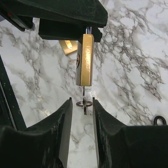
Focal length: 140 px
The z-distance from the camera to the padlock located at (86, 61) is 120 mm.
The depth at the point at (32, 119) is 407 mm.
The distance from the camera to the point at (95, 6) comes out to 115 mm.
